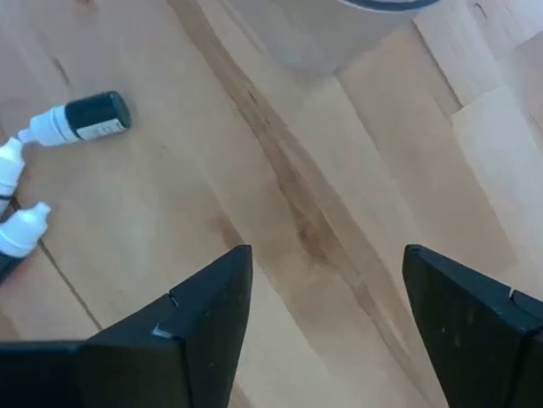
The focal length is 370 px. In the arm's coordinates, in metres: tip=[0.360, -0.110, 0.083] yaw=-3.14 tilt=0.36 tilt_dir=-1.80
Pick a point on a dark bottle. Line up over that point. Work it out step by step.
Dark bottle: at (82, 117)
Going straight down, the gripper lands at: (306, 235)
Gap right in the image: about -0.107 m
Gap up in the image: about 0.057 m
Image right, in the arm's axes = (cos(yaw), sin(yaw)) = (cos(-3.14), sin(-3.14)) = (-1.000, -0.002)
Image up, in the arm's axes = (-sin(yaw), cos(yaw)) = (0.002, -1.000)
Move = gap right * image right + gap up * image up = -0.107 * (-1.000, -0.002) + 0.057 * (0.002, -1.000) = (0.107, -0.057) m
Goal = tip + move = (0.360, -0.110) + (0.107, -0.057) = (0.467, -0.167) m
Length of the move = sqrt(0.107^2 + (-0.057)^2) = 0.121 m
Lined up before the move (within 0.02 m)? 0.121 >= 0.02, so no
